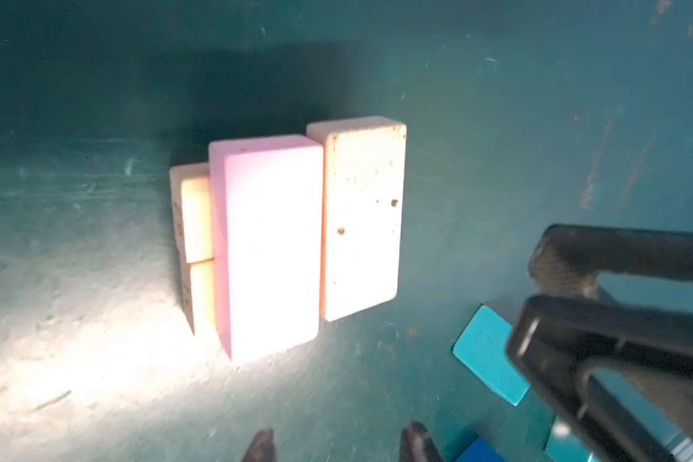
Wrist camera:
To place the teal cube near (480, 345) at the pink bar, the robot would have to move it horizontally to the left in the image.
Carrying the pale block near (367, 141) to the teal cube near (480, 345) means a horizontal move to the right in the frame.
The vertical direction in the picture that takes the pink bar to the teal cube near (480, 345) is down.
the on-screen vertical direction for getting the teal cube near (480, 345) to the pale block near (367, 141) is up
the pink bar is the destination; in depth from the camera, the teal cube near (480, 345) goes closer
